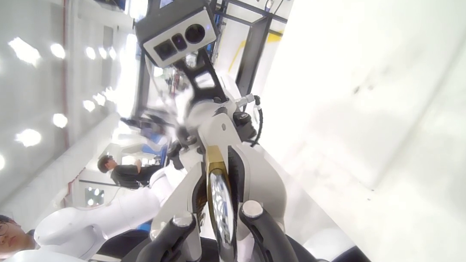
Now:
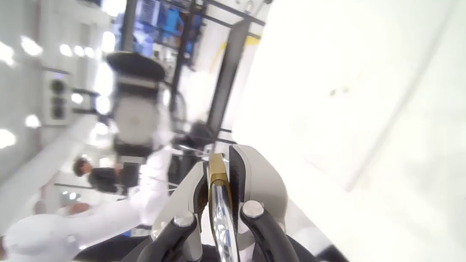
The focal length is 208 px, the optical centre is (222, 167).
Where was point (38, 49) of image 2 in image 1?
[64, 52]
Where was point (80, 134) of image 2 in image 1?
[104, 133]
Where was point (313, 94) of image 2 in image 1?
[336, 91]
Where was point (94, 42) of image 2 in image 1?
[118, 44]
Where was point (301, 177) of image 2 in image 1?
[323, 175]
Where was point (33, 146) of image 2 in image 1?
[61, 144]
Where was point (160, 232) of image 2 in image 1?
on the gripper
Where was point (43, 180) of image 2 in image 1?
[70, 176]
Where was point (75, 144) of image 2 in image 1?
[100, 142]
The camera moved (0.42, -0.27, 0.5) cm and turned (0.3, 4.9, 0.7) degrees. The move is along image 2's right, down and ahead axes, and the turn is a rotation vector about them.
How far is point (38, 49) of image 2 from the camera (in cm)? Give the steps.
In image 1: (64, 52)
Lens distortion: too large to triangulate
Estimated depth ≈ 396.4 cm
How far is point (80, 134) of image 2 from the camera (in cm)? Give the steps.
In image 1: (104, 133)
Lens distortion: small
Without the rotation = (104, 133) rotated by (-0.3, -4.9, -0.7) degrees = (79, 134)
Parallax in x = 79 - 80 = -1 px, too small to triangulate
Estimated depth ≈ 503.2 cm
